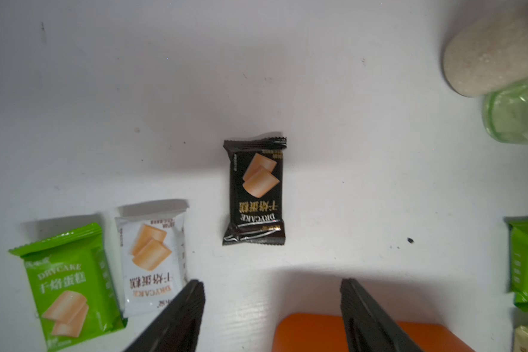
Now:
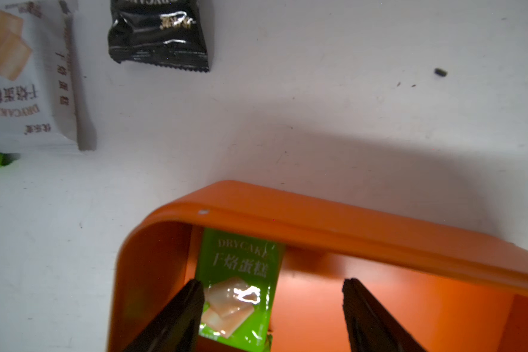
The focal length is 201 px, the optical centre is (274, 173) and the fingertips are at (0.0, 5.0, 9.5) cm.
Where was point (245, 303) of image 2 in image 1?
out of view
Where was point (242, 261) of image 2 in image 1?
out of view
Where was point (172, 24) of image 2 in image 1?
[268, 229]
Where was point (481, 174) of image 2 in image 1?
[432, 292]
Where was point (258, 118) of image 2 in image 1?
[314, 271]
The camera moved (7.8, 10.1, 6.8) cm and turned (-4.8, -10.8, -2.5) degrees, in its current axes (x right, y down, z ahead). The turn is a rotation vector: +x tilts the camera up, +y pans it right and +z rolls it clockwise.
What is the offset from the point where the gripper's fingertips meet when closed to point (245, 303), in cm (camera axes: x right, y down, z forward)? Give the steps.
In image 1: out of view, so can't triangulate
Depth by eye ≈ 10.1 cm
Right of the camera ≈ -1.4 cm
Down from the camera ≈ 6.1 cm
From the fingertips = (right, down, depth) − fingertips = (-1.4, 6.1, 10.1) − (0.0, 5.0, 9.5) = (-1.4, 1.1, 0.6) cm
Is that point where the fingertips would close? maybe
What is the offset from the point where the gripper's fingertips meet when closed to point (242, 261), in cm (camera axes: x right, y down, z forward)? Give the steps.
In image 1: out of view, so can't triangulate
Depth by eye ≈ 10.1 cm
Right of the camera ≈ -1.6 cm
Down from the camera ≈ 4.2 cm
From the fingertips = (right, down, depth) − fingertips = (-1.6, 4.2, 10.1) − (0.0, 5.0, 9.5) = (-1.6, -0.8, 0.6) cm
Is that point where the fingertips would close? maybe
